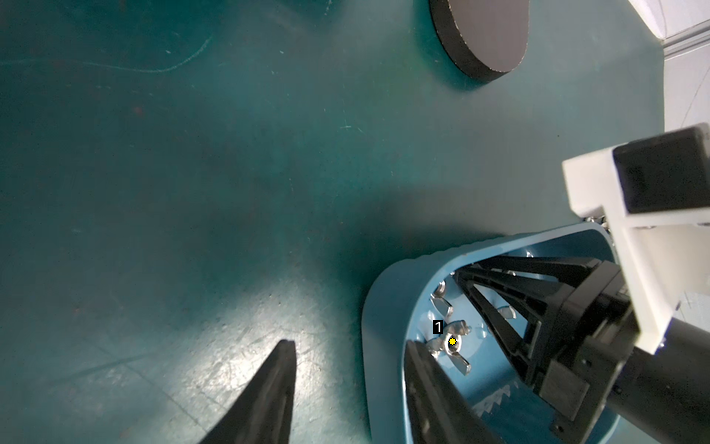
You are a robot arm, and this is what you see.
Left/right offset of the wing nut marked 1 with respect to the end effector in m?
Right: 0.082 meters.
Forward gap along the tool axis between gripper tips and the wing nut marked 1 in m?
Around 0.077 meters.
